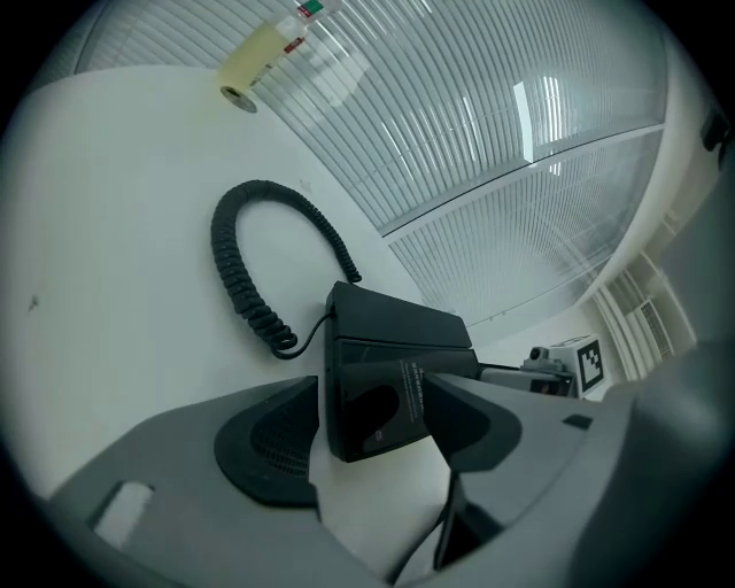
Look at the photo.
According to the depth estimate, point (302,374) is 4.0 in from the camera.
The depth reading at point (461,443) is 1.9 in.
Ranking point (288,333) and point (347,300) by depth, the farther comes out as point (347,300).
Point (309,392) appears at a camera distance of 2.8 in.
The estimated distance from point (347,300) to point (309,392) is 2.4 in.
